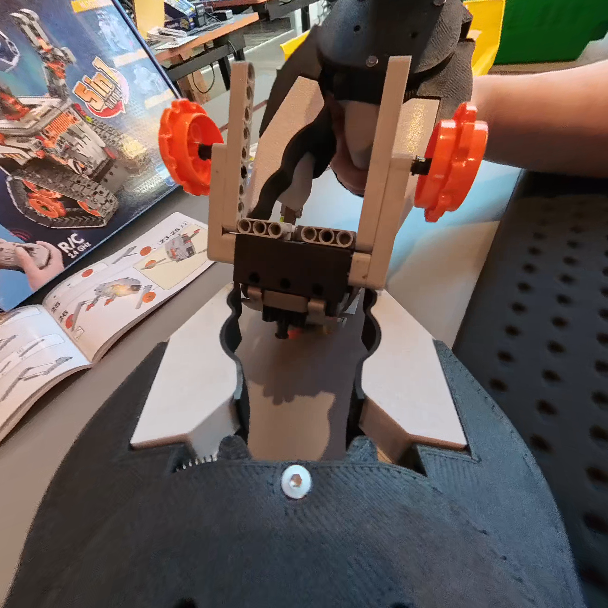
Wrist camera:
The distance from the spot at pixel (x=351, y=243) to the black perforated board at (x=542, y=329) is 156 millimeters.
Taking the printed toy box at (x=66, y=131) as the reference, the spot at pixel (x=531, y=10) is farther away by 185 millimeters.
Checking the spot at pixel (x=386, y=390) against the spot at pixel (x=229, y=310), the one with less depth is the spot at pixel (x=386, y=390).
The real-world distance between the printed toy box at (x=66, y=131) and the spot at pixel (x=82, y=369) is approximately 245 millimeters.
The z-distance from the camera to the black perforated board at (x=542, y=329) is 170 millimeters.
The spot at pixel (x=446, y=391) and the spot at pixel (x=229, y=310) are 83 millimeters apart.
The spot at pixel (x=82, y=369) is at a depth of 224 millimeters.
